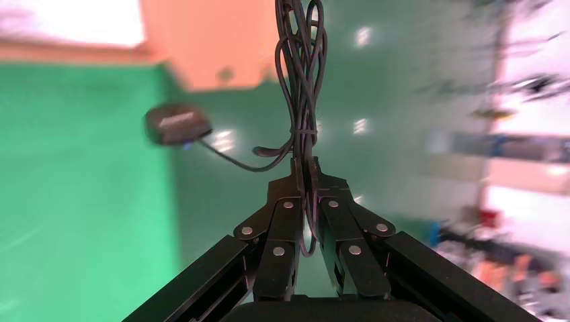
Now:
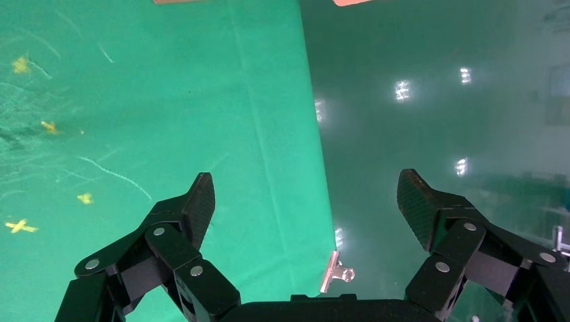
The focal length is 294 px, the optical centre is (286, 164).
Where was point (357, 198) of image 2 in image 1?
hidden
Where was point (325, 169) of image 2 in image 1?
[186, 234]
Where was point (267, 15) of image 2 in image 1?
[128, 89]
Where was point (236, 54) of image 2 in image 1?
[87, 124]
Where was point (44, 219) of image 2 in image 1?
out of view
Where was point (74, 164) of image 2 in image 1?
out of view
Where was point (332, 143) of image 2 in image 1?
[194, 210]
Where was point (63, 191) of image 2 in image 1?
out of view
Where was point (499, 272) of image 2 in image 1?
on the gripper
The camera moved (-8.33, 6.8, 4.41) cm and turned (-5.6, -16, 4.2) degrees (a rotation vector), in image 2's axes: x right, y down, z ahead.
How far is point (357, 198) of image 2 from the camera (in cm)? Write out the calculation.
In image 1: hidden, so can't triangulate
Depth ≈ 53.8 cm
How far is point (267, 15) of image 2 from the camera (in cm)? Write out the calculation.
In image 1: (128, 89)
Lens distortion: small
Without the rotation = (128, 89) rotated by (5.6, 16, -4.2) degrees = (214, 75)
Disparity in y = 75 - 15 = 60 px
Pixels from centre = 75 - 164 = -89 px
Depth = (focal length × move down - pixels from centre × move ahead) / disparity = (294 × 6.8 - (-89) × 4.41) / 60 = (1999.2 - (-392.49)) / 60 = 2391.69 / 60 = 39.9 cm
